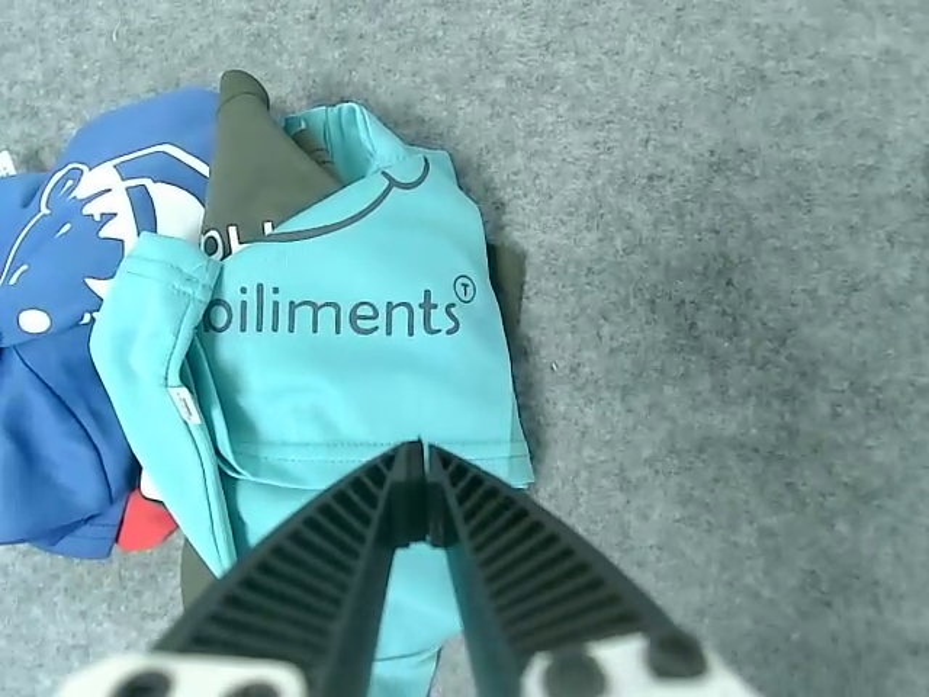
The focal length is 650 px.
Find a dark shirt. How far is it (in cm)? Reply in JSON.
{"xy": [254, 153], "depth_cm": 25.2}
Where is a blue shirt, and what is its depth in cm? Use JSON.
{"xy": [58, 365], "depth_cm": 26.5}
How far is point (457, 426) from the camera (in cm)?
25.6
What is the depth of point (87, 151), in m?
0.29
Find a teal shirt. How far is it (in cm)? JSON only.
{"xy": [365, 350], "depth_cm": 25.3}
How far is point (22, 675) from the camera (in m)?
0.32
